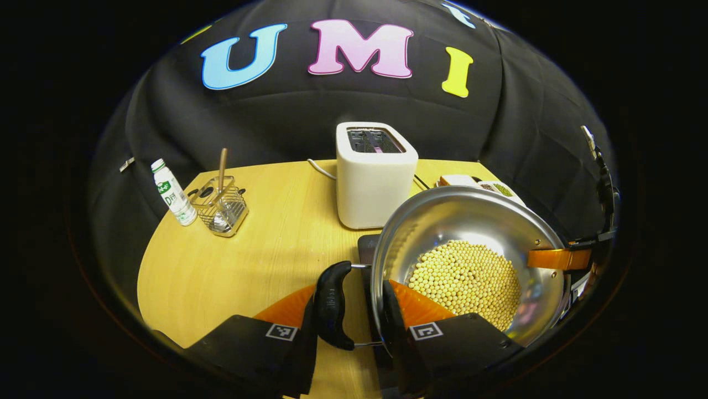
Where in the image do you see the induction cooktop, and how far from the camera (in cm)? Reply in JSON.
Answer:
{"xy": [365, 250], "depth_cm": 23.2}

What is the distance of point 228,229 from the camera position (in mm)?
296

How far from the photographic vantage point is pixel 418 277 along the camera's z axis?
183 mm

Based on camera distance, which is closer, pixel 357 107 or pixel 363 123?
pixel 363 123

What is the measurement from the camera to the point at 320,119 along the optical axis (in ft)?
1.829

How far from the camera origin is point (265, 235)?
322 mm

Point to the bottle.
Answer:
(172,193)

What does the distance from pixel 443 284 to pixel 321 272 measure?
0.618 feet

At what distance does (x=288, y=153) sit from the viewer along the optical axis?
62.3 centimetres

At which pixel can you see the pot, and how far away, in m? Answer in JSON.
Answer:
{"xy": [443, 222], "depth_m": 0.224}

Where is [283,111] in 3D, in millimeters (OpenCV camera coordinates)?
(-254, -356, 501)

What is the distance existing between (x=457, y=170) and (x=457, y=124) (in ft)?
1.064

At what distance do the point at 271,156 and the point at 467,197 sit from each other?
656 millimetres

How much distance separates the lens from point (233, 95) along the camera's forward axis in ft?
1.253

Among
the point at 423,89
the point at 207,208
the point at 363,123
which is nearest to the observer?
the point at 207,208

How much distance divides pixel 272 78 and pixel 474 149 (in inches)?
38.02

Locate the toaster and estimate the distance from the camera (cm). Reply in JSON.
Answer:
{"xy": [374, 178], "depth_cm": 25.2}

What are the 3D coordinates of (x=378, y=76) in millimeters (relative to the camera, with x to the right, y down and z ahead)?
(72, -494, 465)

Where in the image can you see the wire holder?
(222,205)

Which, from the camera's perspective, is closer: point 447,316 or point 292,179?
point 447,316

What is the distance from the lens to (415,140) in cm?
67.4

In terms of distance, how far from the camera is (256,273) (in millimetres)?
256
